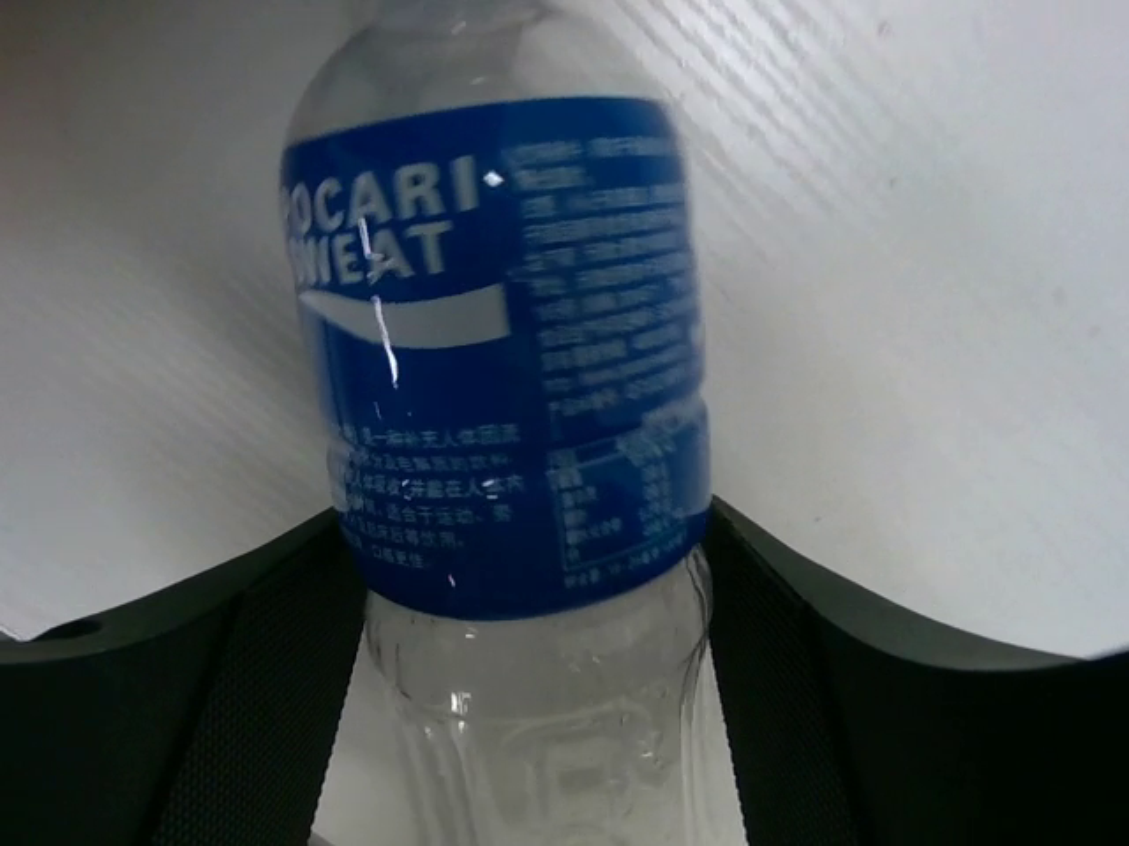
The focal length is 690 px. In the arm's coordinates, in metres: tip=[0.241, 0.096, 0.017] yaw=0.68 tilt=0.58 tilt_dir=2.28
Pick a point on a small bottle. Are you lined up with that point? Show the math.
Small bottle: pixel (484, 194)
Going straight down, the gripper lands at: (535, 510)
Gap right in the picture ≈ -0.004 m
Gap up in the picture ≈ 0.064 m
Picture right, in the arm's axes = (cos(yaw), sin(yaw)) = (cos(0.68), sin(0.68)) = (0.778, 0.629)
Picture up, in the arm's axes = (-sin(yaw), cos(yaw)) = (-0.629, 0.778)
Move = gap right × picture right + gap up × picture up = -0.004 × (0.778, 0.629) + 0.064 × (-0.629, 0.778) = (-0.043, 0.047) m
Goal = tip + move = (0.241, 0.096) + (-0.043, 0.047) = (0.198, 0.143) m
Distance to move = √((-0.043)² + 0.047²) = 0.064 m
Lined up (within 0.02 m)? 0.064 ≥ 0.02, so no
